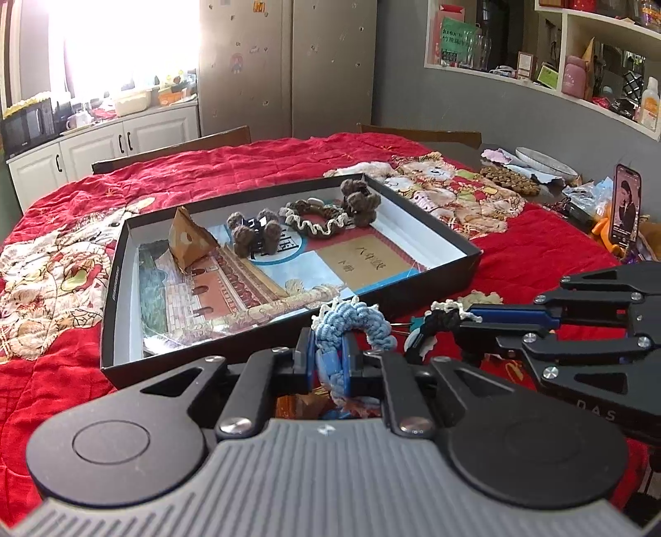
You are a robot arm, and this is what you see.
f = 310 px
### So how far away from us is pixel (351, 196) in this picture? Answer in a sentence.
The depth at pixel (351, 196) is 33.9cm.

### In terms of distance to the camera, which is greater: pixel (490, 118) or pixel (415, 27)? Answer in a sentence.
From the camera's viewpoint, the farther of pixel (490, 118) and pixel (415, 27) is pixel (415, 27).

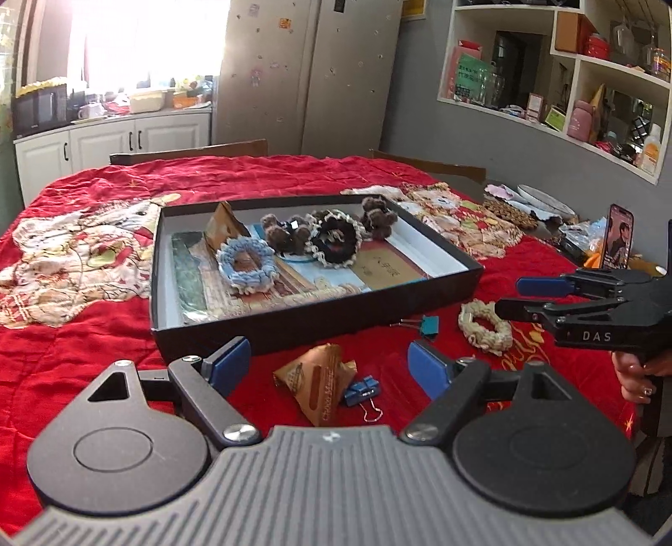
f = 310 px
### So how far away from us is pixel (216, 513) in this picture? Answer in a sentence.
The depth at pixel (216, 513) is 3.6cm.

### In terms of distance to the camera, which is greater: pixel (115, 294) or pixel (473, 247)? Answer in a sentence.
From the camera's viewpoint, the farther of pixel (115, 294) and pixel (473, 247) is pixel (473, 247).

